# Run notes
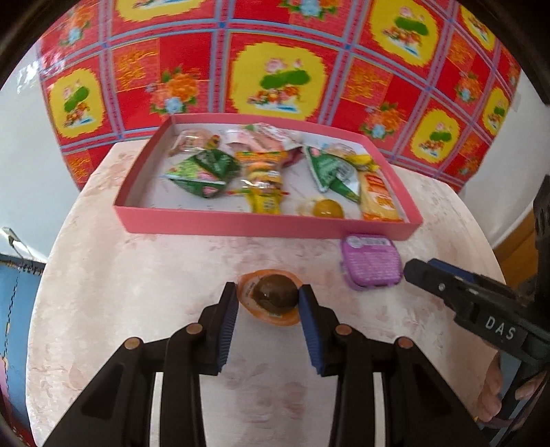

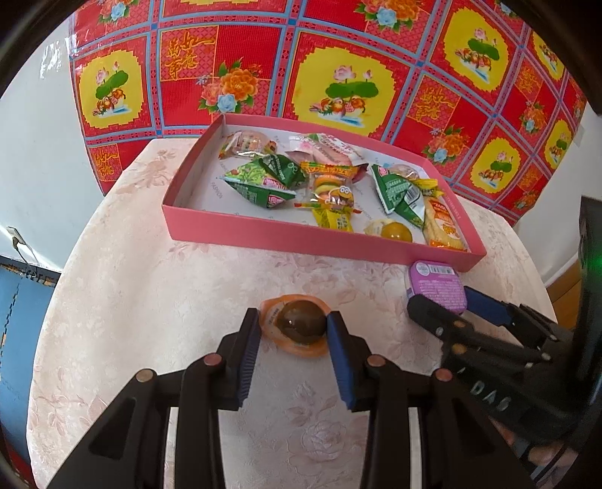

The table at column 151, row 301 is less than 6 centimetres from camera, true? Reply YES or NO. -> NO
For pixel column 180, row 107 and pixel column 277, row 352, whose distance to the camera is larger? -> pixel column 180, row 107
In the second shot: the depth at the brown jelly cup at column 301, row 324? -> approx. 11 centimetres
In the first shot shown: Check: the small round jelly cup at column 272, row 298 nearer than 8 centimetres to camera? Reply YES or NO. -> NO
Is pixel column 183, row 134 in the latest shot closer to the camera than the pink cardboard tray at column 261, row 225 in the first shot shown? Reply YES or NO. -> NO
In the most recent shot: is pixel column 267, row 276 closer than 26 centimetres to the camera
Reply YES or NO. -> YES
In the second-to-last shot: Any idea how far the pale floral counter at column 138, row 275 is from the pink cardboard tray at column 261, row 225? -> approx. 10 centimetres
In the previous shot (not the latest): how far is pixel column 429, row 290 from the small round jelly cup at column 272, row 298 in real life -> approx. 11 centimetres
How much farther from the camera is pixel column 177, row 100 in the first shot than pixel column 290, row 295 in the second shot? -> 8 centimetres
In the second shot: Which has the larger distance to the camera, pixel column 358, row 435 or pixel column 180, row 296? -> pixel column 180, row 296
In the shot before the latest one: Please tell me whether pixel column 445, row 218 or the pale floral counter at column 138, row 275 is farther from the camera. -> pixel column 445, row 218
